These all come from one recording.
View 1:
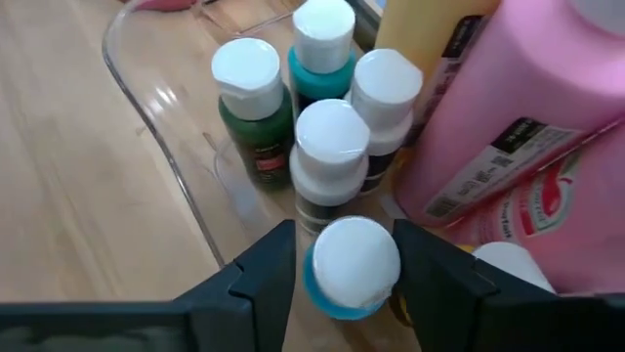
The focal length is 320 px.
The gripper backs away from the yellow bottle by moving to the left.
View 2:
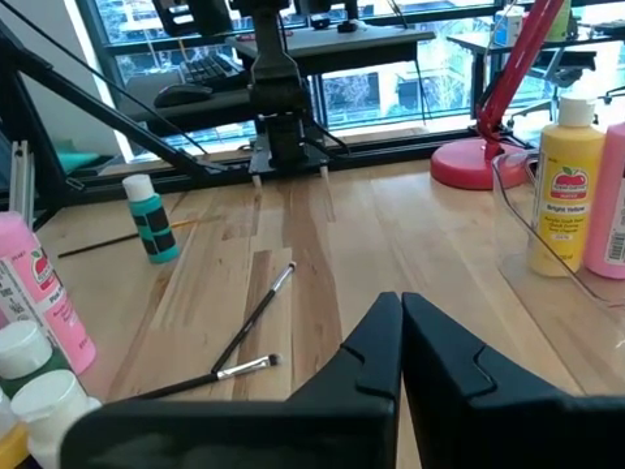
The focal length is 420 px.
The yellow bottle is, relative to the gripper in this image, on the right.
